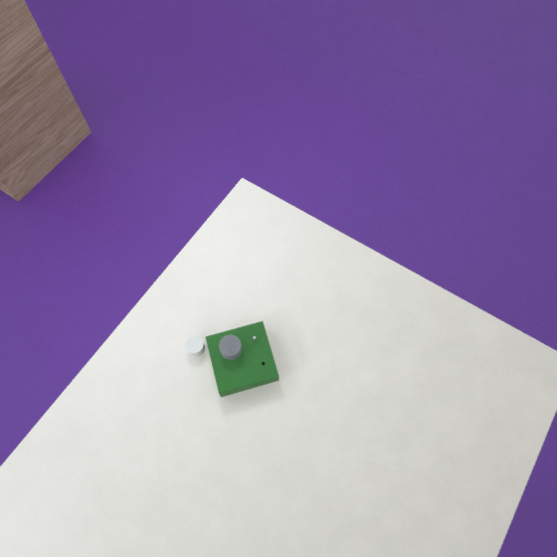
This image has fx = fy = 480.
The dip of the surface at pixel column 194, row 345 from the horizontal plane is 1°.
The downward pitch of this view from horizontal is 65°.
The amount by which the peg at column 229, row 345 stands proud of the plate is 25 millimeters.
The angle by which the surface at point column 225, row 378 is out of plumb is 90°.
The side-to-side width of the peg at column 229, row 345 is 41 millimeters.
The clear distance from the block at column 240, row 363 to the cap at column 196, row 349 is 7 millimeters.
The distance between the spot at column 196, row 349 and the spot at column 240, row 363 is 92 millimeters.
